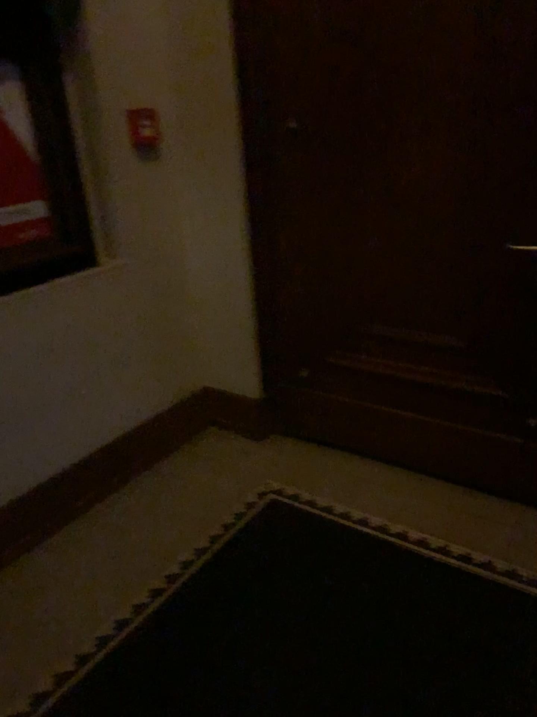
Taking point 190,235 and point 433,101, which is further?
point 190,235

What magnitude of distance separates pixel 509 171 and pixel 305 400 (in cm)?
135

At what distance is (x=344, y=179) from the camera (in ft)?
7.68

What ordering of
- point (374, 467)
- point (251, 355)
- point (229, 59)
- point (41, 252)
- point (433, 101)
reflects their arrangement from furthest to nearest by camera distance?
1. point (251, 355)
2. point (374, 467)
3. point (229, 59)
4. point (41, 252)
5. point (433, 101)

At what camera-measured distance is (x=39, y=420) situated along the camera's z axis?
7.54ft

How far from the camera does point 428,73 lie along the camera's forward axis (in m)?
2.03

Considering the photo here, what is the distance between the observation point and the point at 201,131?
256 centimetres

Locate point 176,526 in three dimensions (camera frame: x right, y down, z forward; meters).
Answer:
(-0.37, 0.71, 2.38)

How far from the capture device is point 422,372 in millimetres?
2436

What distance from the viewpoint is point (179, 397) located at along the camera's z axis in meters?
2.99

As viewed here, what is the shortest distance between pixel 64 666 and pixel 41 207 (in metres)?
1.60

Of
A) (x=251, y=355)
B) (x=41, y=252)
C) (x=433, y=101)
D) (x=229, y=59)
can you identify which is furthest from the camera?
(x=251, y=355)

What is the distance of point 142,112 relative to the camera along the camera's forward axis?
2473 mm

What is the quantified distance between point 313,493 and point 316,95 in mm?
1602

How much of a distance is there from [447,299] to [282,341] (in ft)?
2.74

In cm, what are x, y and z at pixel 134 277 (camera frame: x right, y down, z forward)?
(-59, -32, 263)

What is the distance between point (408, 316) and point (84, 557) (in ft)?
5.16

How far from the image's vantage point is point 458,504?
2385 millimetres

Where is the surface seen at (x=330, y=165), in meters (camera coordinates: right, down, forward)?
(0.25, -0.73, 2.35)

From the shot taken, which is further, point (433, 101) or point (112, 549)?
point (112, 549)

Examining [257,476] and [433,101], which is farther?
[257,476]

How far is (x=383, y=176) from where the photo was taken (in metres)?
2.25

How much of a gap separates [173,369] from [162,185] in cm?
88
